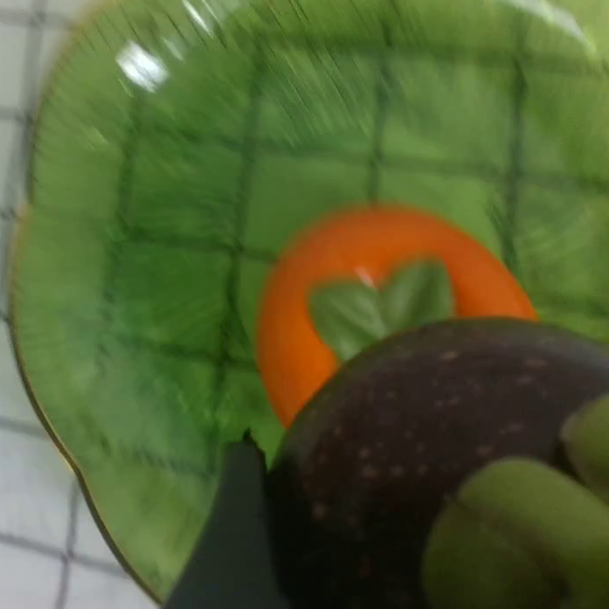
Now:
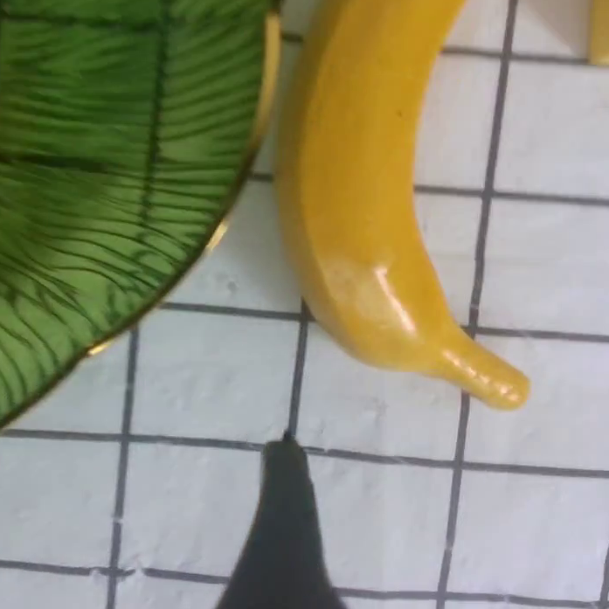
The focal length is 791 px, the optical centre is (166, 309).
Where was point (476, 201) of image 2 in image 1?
out of view
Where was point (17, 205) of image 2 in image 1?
hidden
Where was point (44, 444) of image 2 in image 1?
out of view
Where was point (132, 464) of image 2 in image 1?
out of view
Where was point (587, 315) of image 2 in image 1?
out of view
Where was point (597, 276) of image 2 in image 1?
out of view
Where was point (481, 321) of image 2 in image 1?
out of view
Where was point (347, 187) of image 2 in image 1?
out of view
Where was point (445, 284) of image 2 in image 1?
out of view
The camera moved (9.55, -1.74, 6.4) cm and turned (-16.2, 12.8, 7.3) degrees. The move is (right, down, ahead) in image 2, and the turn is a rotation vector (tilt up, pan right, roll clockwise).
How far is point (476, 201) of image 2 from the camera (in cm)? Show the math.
Match in image 1: out of view, so can't triangulate
Estimated depth: about 23.1 cm
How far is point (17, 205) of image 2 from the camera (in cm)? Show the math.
Match in image 1: hidden, so can't triangulate
Estimated depth: about 23.1 cm
